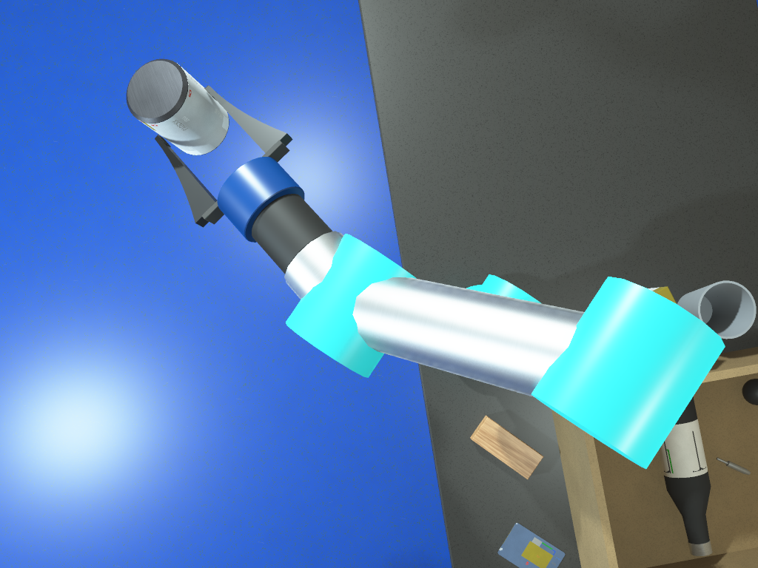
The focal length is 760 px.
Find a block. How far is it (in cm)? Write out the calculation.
Pixel: (506, 447)
Edge pixels: (478, 427), (535, 467)
Span in the image = sqrt((535 - 478)^2 + (467 - 427)^2) = 70 px
True span ≈ 10.2 cm
Depth = focal length * true span / span in the image = 760 * 10.2 / 70 = 110.7 cm
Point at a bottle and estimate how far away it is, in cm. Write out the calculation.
Pixel: (688, 478)
Edge pixels: (666, 482), (708, 474)
Span in the image = sqrt((708 - 666)^2 + (482 - 474)^2) = 43 px
True span ≈ 5.8 cm
Depth = focal length * true span / span in the image = 760 * 5.8 / 43 = 102.5 cm
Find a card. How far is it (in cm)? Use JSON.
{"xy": [529, 549], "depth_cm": 111.6}
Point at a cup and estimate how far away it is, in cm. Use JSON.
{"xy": [722, 308], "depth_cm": 110.2}
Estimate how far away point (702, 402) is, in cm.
112.4
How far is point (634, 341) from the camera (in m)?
0.541
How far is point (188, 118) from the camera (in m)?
0.827
